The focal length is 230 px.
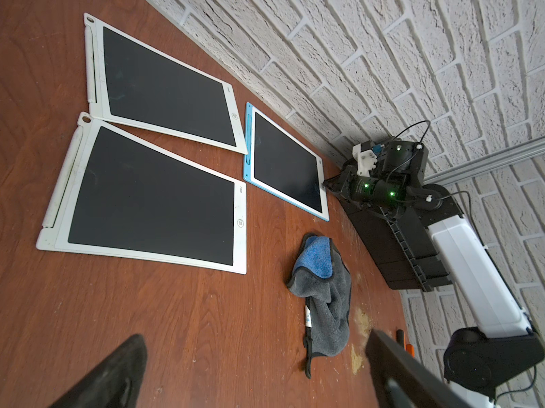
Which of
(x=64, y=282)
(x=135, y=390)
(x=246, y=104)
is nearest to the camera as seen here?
(x=135, y=390)

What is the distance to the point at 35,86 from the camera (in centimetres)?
24.3

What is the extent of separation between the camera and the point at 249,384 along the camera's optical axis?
0.313 metres

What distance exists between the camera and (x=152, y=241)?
27.9cm

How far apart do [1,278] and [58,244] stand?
1.75 inches

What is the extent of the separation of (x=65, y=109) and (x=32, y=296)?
0.195 meters

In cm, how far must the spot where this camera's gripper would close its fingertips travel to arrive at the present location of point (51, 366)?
22.6

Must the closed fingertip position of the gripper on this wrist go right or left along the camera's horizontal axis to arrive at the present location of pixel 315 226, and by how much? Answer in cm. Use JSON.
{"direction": "right", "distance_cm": 10.6}

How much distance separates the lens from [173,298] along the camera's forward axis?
276mm

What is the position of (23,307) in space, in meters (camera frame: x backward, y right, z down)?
(-0.186, -0.219, 0.085)

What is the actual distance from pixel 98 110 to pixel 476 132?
2.941 feet

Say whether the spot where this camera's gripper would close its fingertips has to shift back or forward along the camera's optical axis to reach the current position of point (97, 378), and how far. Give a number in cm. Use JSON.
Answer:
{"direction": "back", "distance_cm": 2.8}

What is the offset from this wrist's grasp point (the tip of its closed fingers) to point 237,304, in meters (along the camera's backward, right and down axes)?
(-0.244, -0.048, 0.089)

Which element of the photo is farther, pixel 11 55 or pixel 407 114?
pixel 407 114

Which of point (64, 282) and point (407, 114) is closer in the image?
point (64, 282)

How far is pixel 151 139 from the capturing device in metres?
0.321

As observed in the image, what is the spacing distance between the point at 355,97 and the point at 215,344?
59.6 centimetres

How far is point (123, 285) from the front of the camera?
0.798 ft

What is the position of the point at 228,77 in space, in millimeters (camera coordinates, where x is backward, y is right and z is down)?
(-493, -96, -253)

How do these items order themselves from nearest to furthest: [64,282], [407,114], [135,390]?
[135,390], [64,282], [407,114]

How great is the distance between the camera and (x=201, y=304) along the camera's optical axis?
300 mm

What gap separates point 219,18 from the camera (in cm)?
45.7

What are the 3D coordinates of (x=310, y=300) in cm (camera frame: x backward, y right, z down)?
(-44.3, 7.2, 17.5)

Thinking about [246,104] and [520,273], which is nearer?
[246,104]

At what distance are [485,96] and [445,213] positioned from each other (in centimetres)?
35.9

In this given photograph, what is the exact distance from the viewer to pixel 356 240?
0.683 meters

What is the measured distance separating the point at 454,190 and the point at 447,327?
1.373 feet
